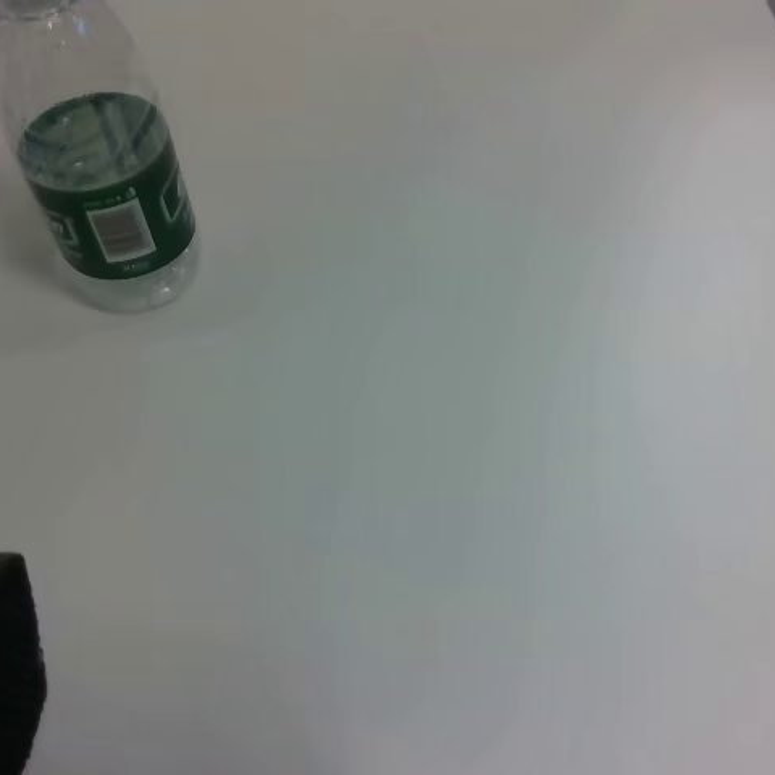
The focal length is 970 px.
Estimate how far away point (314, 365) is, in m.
0.421
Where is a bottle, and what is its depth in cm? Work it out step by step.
Position in the image: (73, 89)
Edge pixels: (25, 172), (164, 120)
Span in pixels = sqrt((164 - 25)^2 + (172 - 120)^2) = 148 px
Actual span ≈ 5.6 cm
Depth = focal length * actual span / span in pixels = 970 * 5.6 / 148 = 36.7 cm
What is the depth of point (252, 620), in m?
0.352
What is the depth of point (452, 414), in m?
0.404
